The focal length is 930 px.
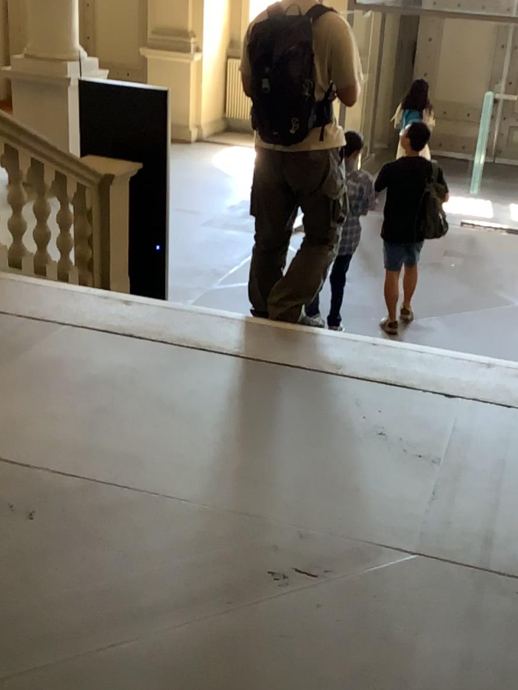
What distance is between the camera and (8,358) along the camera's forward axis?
139 inches

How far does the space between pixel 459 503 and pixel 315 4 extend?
2.16 meters

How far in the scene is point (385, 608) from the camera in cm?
232

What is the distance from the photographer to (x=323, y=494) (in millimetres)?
2794

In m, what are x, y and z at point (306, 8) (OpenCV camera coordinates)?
(0.19, -1.38, 3.74)

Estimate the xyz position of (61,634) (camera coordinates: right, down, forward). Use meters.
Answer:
(-0.45, 0.66, 2.18)

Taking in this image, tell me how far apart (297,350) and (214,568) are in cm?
143

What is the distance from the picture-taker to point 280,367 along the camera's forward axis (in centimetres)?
360

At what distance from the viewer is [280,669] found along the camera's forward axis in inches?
83.0

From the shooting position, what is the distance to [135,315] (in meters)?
3.92

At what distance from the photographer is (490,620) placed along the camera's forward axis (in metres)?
2.28

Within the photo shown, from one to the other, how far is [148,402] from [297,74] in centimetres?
150

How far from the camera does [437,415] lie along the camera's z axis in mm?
3280

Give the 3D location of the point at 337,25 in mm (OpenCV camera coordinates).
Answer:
(328, -1346, 3848)

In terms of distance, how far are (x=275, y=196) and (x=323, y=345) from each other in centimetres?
78

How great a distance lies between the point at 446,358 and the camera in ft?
12.1
